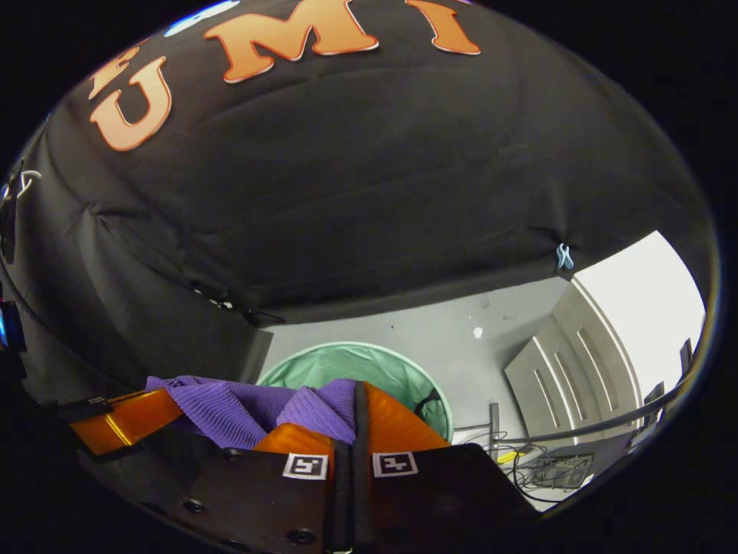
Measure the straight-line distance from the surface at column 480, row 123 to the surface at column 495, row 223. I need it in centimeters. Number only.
44.3

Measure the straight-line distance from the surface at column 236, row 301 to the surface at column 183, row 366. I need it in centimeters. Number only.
41.7

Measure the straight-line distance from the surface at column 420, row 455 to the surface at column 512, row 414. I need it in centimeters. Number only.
102.6

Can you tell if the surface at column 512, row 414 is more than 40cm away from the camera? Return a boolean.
True

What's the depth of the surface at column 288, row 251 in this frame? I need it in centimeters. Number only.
81.9

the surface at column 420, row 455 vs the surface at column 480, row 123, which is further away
surface at column 480, row 123

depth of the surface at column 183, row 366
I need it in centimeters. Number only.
73.7

